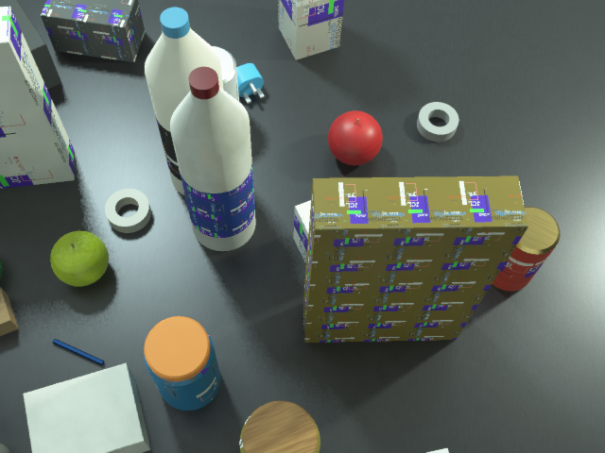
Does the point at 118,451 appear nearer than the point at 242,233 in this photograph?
Yes

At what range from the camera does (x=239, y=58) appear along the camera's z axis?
1156 millimetres

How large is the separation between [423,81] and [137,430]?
26.41 inches

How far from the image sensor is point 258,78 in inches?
43.24

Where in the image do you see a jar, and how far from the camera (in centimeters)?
(182,362), 78.5 centimeters

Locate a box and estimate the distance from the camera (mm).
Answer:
(95,27), 1088 mm

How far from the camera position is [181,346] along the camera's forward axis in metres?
0.79

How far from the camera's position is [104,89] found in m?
1.12

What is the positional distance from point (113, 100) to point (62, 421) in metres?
0.50

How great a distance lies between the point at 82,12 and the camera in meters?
1.09

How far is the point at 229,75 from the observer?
1000mm

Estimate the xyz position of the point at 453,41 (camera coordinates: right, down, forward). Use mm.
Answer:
(244, -300, 1185)

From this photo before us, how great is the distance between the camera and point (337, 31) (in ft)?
3.73

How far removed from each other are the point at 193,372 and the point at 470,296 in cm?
31.5

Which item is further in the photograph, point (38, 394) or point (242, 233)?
point (242, 233)

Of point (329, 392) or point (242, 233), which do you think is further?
point (242, 233)

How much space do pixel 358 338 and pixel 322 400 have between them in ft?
0.30

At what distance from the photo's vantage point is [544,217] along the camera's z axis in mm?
895

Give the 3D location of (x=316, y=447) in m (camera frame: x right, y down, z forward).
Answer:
(0.015, 0.237, 0.783)

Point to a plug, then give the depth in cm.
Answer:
[249,81], 109.3 cm
